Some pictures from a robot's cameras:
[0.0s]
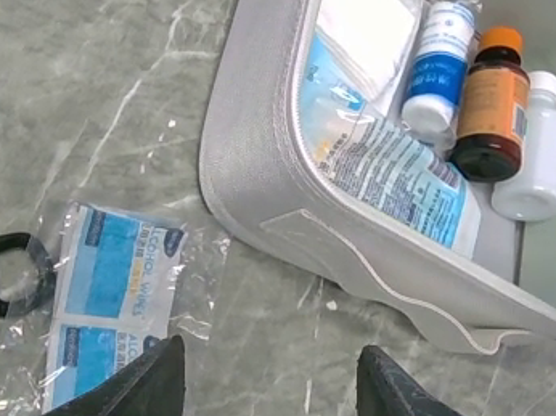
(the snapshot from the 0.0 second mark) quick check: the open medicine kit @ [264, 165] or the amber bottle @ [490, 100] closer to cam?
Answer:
the open medicine kit
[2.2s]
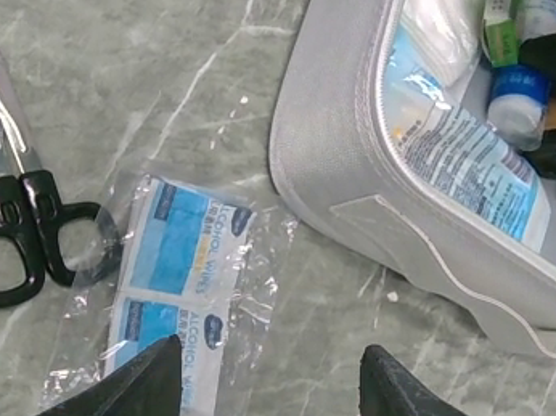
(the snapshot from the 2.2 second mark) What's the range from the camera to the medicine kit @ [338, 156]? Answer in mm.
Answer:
258mm
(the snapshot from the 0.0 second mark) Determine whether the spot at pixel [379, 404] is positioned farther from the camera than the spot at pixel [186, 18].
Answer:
no
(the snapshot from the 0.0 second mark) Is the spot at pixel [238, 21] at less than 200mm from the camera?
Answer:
no
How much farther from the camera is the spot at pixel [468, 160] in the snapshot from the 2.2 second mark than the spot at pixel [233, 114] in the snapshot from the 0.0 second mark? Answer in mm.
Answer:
56mm
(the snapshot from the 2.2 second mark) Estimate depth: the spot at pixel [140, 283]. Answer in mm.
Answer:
251mm
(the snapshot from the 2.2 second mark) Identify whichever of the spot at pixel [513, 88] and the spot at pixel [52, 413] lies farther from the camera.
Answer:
the spot at pixel [513, 88]
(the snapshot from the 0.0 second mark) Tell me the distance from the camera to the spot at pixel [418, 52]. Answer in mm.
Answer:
400mm
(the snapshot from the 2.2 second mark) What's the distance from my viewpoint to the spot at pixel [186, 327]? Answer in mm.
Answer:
261mm
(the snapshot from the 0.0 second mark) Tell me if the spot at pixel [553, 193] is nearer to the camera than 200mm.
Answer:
no
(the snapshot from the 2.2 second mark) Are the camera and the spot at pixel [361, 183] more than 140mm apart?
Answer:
yes
